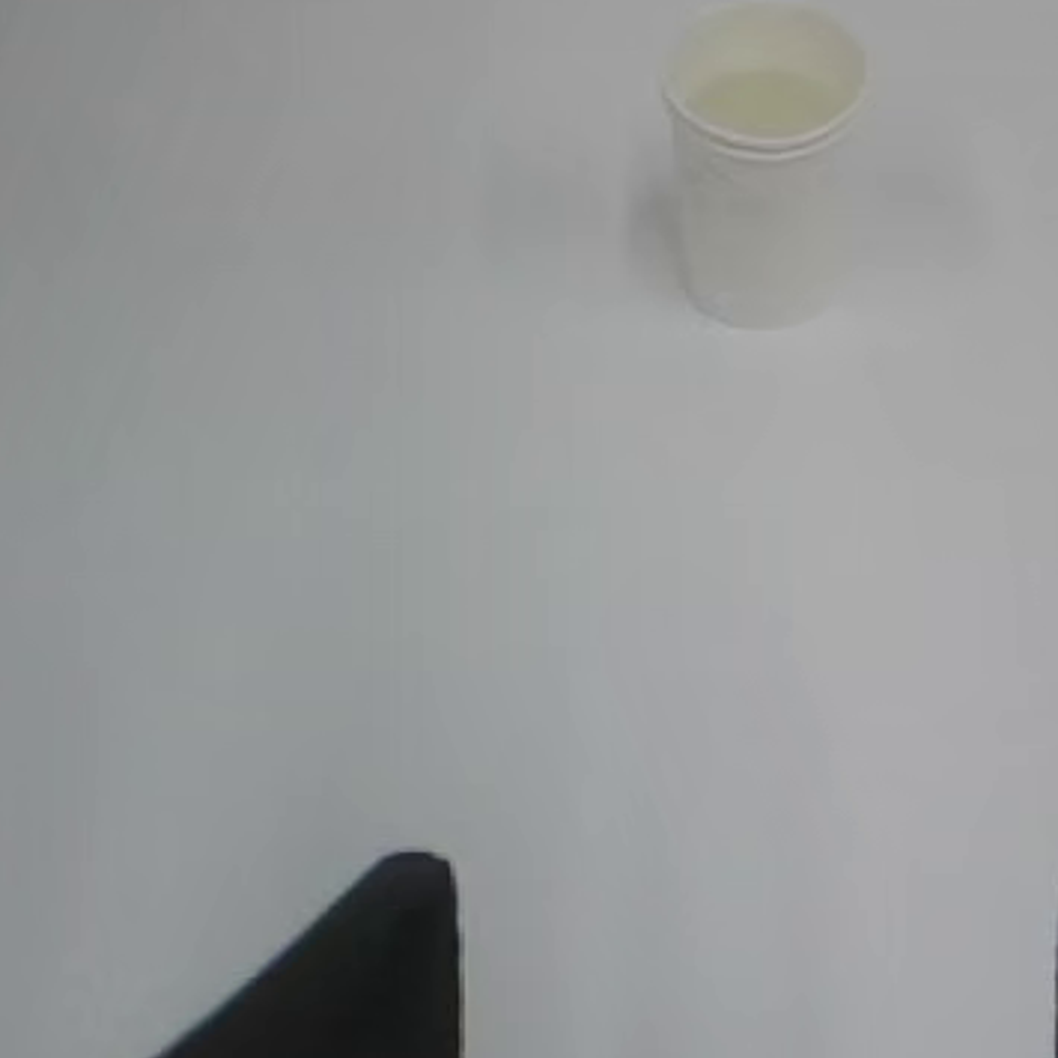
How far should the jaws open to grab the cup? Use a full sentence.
The breadth of the cup is about 51 millimeters.

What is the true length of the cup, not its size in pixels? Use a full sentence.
At full length, the cup measures close to 105 millimeters.

